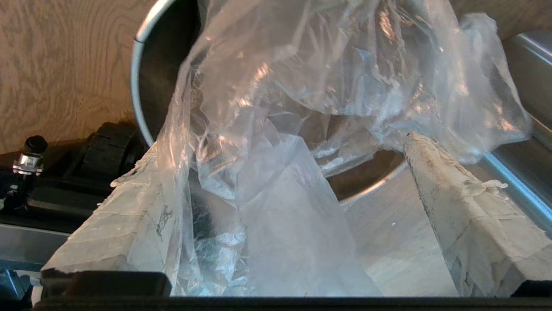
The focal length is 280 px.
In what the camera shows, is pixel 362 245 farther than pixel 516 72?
Yes

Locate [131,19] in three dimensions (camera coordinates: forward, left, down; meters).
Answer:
(0.402, 0.208, -0.202)

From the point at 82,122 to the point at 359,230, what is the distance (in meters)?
0.706

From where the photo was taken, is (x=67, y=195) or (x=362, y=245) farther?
(x=362, y=245)

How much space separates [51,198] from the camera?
0.362 m

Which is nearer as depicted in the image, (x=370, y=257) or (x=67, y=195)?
(x=67, y=195)

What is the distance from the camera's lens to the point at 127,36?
1.374 feet

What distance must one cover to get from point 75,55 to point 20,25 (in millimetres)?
70

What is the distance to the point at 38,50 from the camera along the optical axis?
425 millimetres

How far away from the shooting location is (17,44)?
0.419 m

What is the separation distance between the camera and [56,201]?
361 mm

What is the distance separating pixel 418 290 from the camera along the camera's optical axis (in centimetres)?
102.6

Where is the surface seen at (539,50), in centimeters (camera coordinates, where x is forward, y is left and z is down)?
(41.8, -40.1, -16.4)

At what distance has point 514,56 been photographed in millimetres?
439

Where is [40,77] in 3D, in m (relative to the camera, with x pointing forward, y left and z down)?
(0.454, 0.383, -0.133)

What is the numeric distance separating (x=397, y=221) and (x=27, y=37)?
0.877 m

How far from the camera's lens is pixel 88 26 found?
0.405 metres

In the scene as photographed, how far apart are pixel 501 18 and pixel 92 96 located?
67.6cm

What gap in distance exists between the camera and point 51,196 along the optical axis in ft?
1.188

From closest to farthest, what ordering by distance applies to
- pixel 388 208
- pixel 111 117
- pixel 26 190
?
pixel 26 190 < pixel 111 117 < pixel 388 208

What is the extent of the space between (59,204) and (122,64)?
9.07 inches

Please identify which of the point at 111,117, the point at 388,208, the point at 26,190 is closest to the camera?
the point at 26,190

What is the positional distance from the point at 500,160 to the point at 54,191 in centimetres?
67.7
